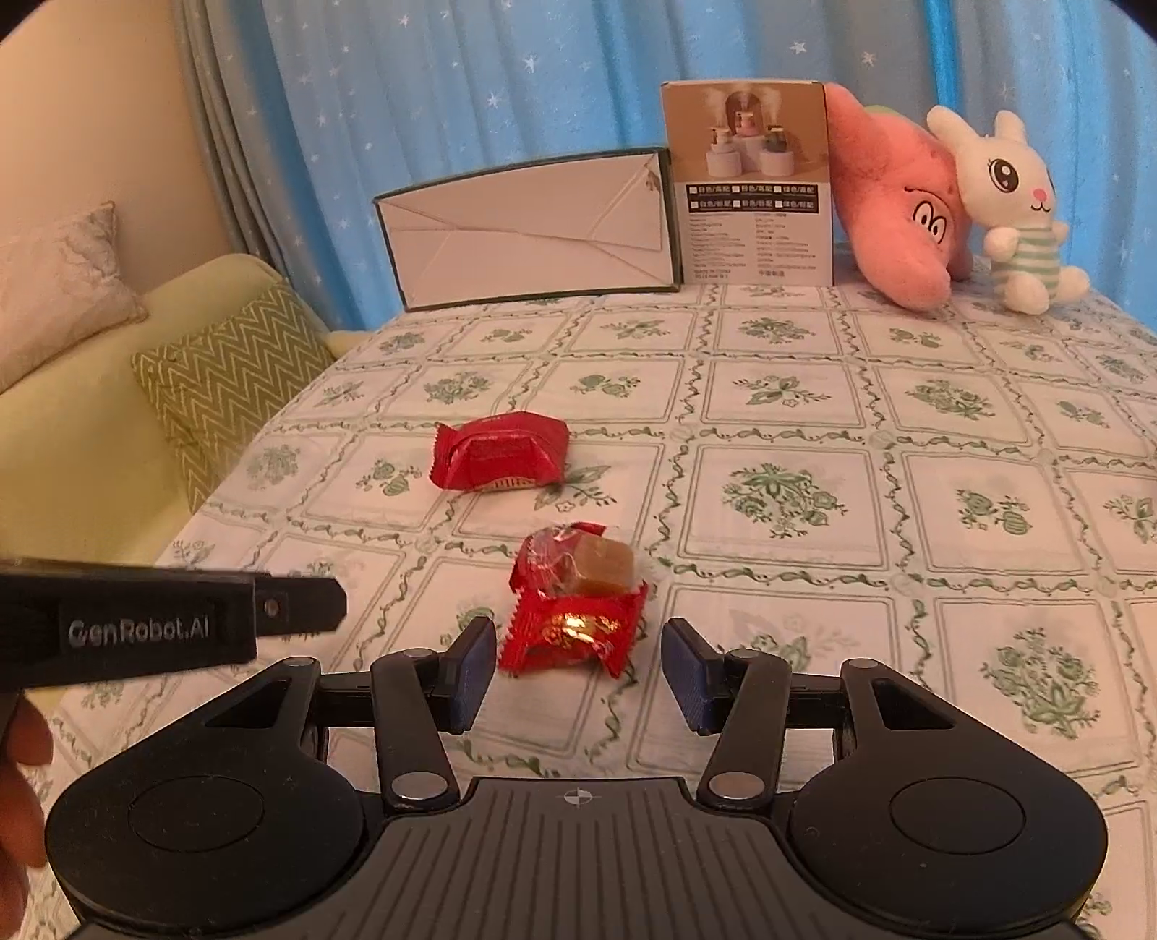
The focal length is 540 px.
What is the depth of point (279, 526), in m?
0.270
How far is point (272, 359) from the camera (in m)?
0.965
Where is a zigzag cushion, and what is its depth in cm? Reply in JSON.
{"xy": [215, 386], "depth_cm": 88.4}
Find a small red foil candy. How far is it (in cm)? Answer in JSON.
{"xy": [520, 448], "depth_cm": 24.7}
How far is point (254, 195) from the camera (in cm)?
102.3
